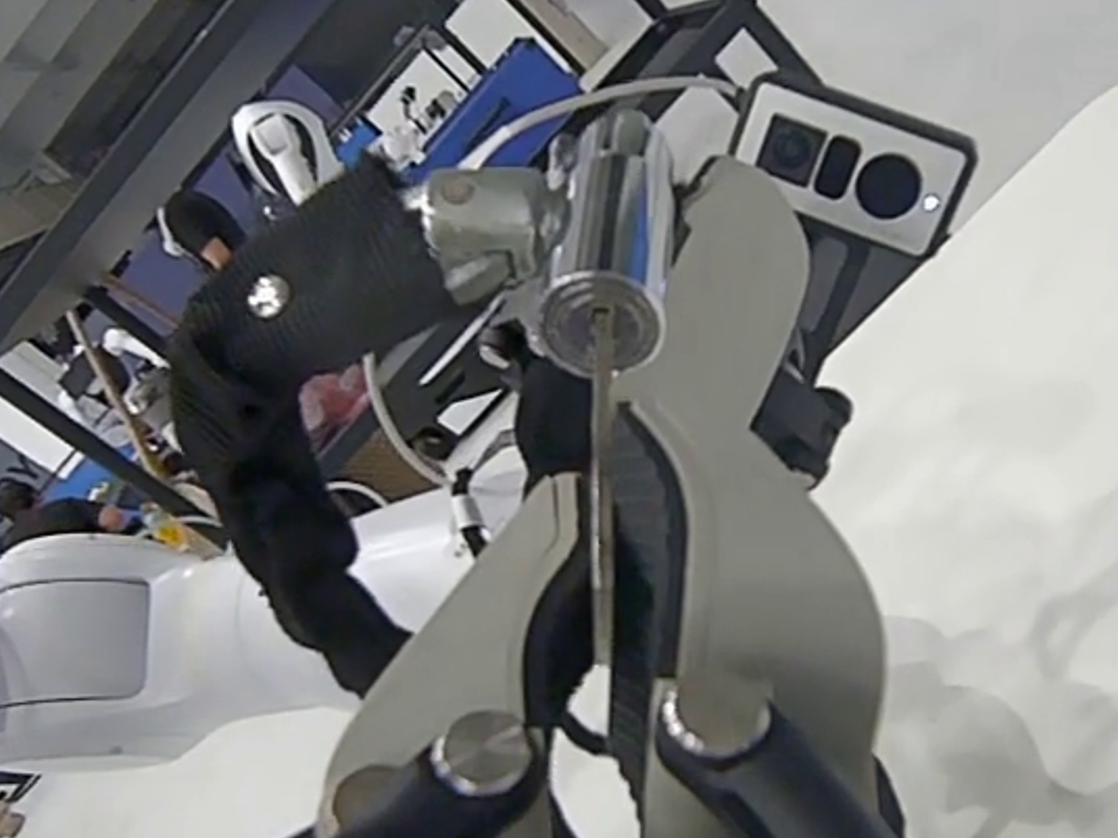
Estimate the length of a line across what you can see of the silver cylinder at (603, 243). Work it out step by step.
Actual span ~ 1.6 cm
Edges: (559, 238), (671, 251)
Span in the image = sqrt((671 - 559)**2 + (251 - 238)**2) = 113 px
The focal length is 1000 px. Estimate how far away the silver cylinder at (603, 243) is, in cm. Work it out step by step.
Depth = focal length * actual span / span in the image = 1000 * 1.6 / 113 = 14.2 cm
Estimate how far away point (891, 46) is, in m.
3.110
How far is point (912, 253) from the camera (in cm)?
27.3
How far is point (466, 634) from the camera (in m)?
0.103
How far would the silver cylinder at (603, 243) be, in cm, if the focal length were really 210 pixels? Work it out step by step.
Depth = focal length * actual span / span in the image = 210 * 1.6 / 113 = 3.0 cm
